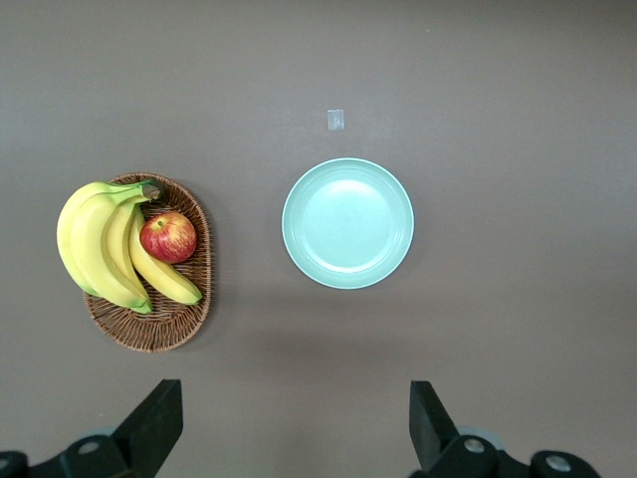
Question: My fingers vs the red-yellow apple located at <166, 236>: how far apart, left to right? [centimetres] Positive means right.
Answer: -21.2

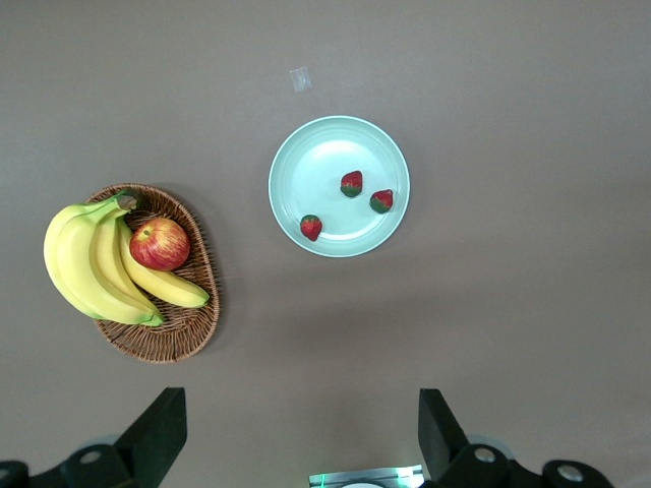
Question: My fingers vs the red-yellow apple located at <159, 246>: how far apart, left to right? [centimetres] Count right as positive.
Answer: -22.3

